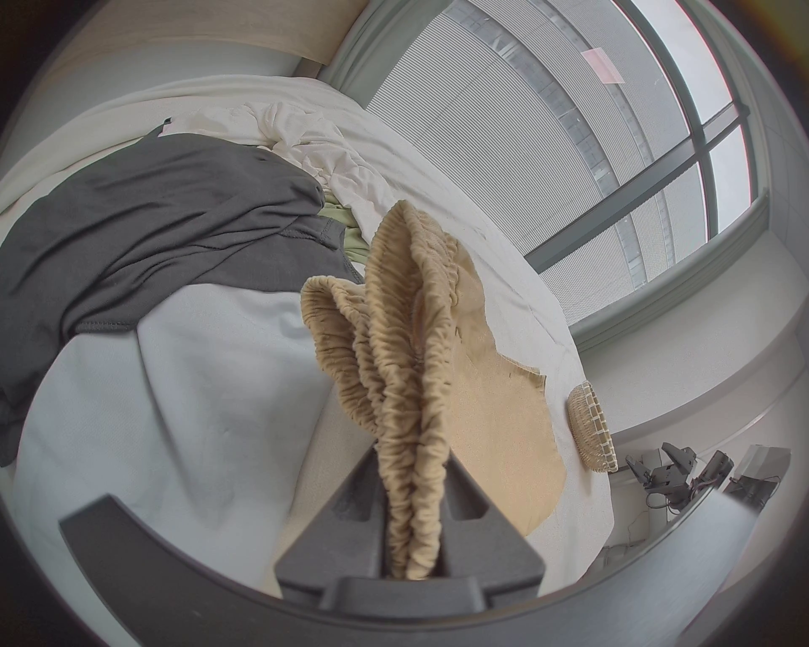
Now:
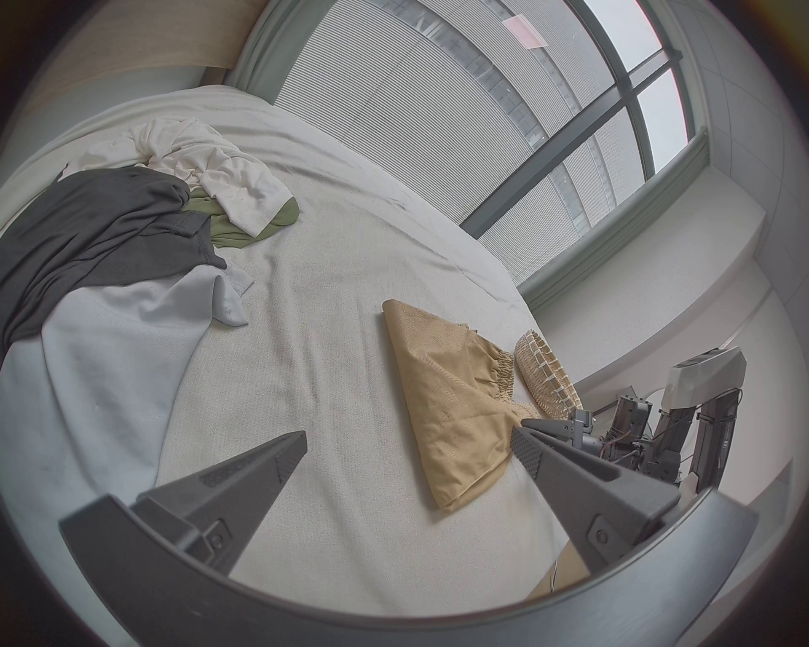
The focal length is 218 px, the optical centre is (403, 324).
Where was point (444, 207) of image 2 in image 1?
[509, 233]
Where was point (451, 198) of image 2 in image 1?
[515, 225]
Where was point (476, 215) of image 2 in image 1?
[541, 250]
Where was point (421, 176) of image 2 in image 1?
[495, 204]
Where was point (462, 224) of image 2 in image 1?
[526, 255]
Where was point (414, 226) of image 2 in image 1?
[494, 259]
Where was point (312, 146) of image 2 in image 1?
[407, 161]
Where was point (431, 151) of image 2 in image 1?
[508, 181]
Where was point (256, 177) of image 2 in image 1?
[381, 193]
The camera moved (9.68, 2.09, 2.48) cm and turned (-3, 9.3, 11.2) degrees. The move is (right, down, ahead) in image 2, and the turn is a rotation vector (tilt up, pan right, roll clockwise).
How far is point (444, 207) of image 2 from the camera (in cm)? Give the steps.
Match in image 1: (509, 233)
Lens distortion: too large to triangulate
Depth ≈ 128.3 cm
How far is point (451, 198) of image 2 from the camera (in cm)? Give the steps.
Match in image 1: (515, 225)
Lens distortion: too large to triangulate
Depth ≈ 124.5 cm
